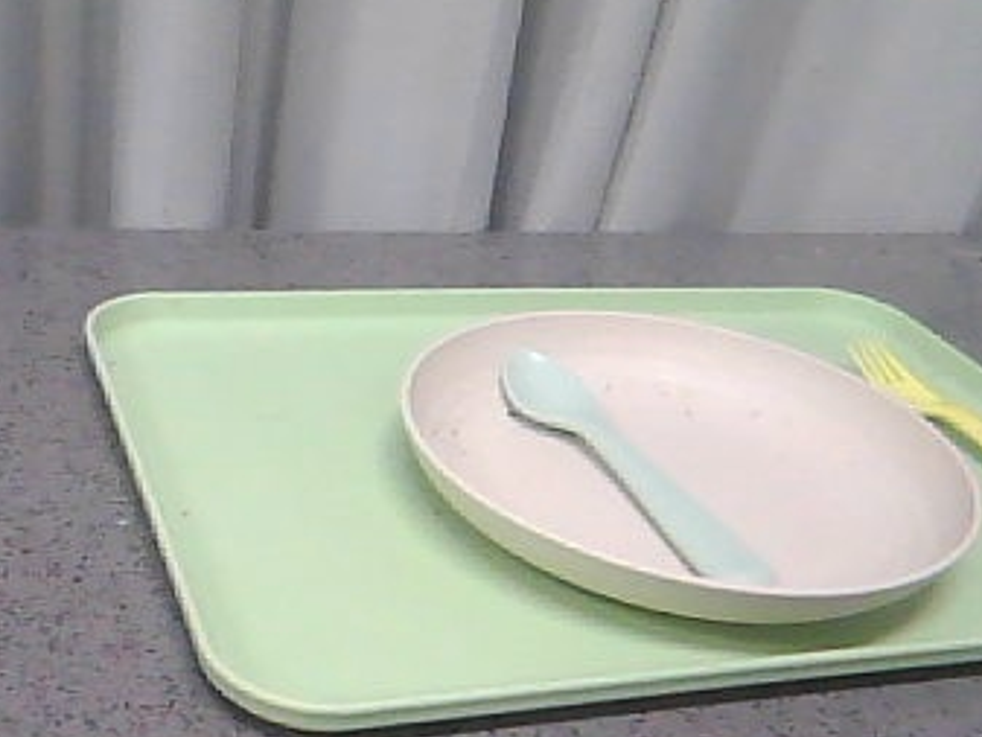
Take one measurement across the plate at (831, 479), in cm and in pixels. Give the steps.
Actual size ≈ 19.2 cm
Edge pixels: (403, 411), (977, 526)
Size in pixels = √((977 − 403)² + (526 − 411)²) = 585 px
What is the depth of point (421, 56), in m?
0.68
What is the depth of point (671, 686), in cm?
40.5
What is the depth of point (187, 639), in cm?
41.4
